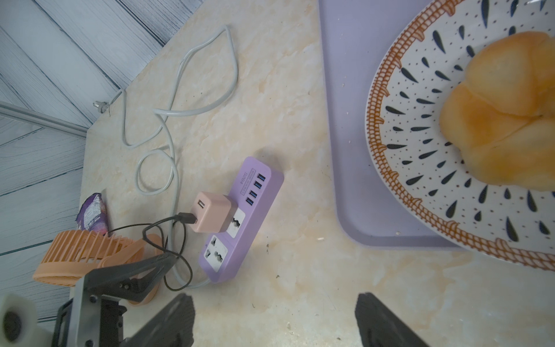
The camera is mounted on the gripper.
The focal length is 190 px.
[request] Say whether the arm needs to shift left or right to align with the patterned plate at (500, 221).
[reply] Right
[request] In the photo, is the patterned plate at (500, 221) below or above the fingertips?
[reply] Above
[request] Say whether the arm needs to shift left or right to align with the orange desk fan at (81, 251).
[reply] Left
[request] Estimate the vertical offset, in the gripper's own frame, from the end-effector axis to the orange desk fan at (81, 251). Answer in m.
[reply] Down: 0.123 m
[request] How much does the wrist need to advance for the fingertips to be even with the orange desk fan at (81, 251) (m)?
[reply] 0.147 m
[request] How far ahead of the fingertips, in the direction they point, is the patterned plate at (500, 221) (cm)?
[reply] 5.0 cm
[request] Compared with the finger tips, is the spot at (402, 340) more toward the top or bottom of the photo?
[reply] Bottom
